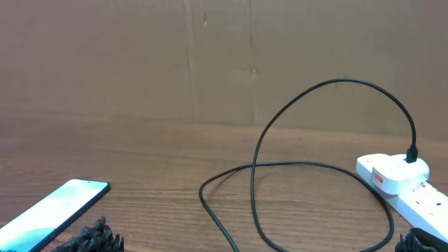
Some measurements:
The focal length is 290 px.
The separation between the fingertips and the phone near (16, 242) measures 393 mm.
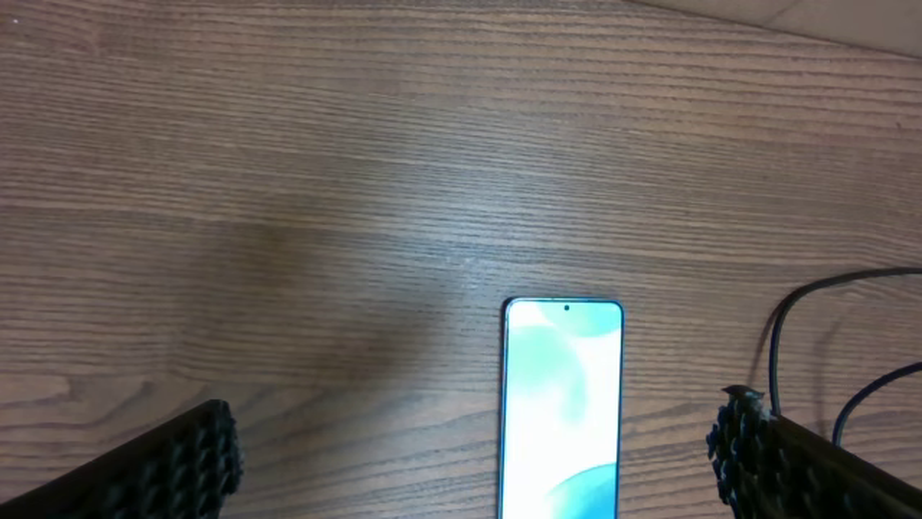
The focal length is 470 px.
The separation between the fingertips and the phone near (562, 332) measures 194 mm.
